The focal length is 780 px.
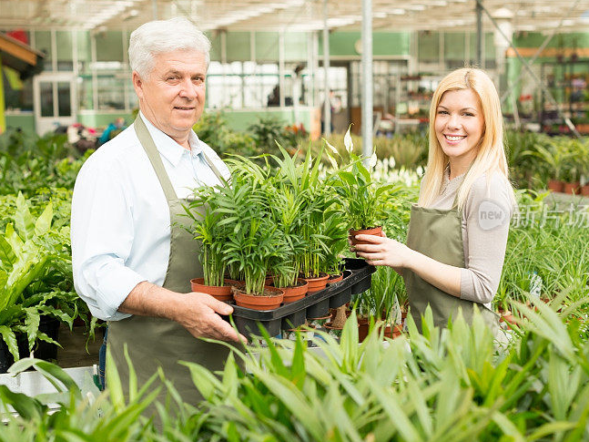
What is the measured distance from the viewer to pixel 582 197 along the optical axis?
5093 millimetres

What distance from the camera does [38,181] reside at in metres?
5.88

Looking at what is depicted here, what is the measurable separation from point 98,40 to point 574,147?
15778mm

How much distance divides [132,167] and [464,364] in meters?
1.00

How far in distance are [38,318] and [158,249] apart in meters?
1.33

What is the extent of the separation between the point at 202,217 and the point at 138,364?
45 cm

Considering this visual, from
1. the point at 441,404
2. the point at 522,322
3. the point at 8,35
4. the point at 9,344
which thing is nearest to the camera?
the point at 441,404

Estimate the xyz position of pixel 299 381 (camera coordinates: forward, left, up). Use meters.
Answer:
(1.35, -0.01, -0.28)

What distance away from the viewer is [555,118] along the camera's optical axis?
18.0 metres

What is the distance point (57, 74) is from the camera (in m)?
20.5

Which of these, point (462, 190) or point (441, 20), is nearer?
point (462, 190)

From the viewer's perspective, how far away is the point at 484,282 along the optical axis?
2.06 meters

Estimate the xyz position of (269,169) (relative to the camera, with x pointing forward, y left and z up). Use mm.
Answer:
(2133, 67, 140)

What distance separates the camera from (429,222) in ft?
7.16

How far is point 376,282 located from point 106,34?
18875 mm

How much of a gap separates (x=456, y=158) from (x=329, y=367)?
3.22 ft

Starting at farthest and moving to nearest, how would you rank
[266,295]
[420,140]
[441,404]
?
[420,140]
[266,295]
[441,404]

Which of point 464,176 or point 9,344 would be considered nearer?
point 464,176

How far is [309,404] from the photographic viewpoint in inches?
50.7

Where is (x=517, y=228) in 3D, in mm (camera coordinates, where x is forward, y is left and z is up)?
(4226, -1223, -40)

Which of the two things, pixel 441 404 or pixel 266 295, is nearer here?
pixel 441 404

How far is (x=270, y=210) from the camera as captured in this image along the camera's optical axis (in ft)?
6.40

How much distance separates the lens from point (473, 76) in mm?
2100
